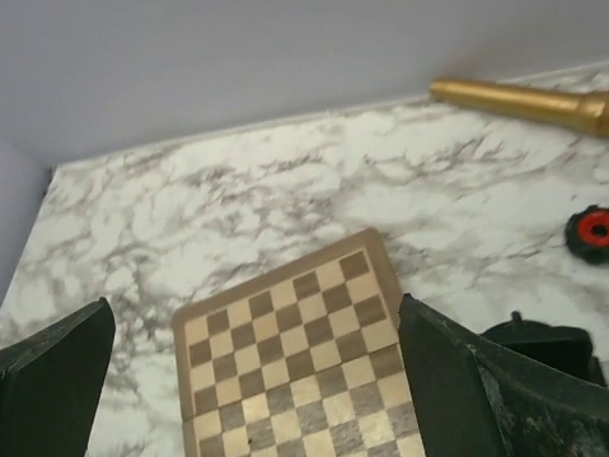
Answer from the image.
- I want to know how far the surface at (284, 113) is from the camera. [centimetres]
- roughly 77.0 centimetres
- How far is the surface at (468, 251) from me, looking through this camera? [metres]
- roughly 0.561 metres
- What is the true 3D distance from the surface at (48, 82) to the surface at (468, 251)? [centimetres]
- roughly 67.2 centimetres
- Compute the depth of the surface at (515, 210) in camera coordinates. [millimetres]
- roughly 563 millimetres
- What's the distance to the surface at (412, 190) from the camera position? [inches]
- roughly 24.6 inches
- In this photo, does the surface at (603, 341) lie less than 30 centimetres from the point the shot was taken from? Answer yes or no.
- no
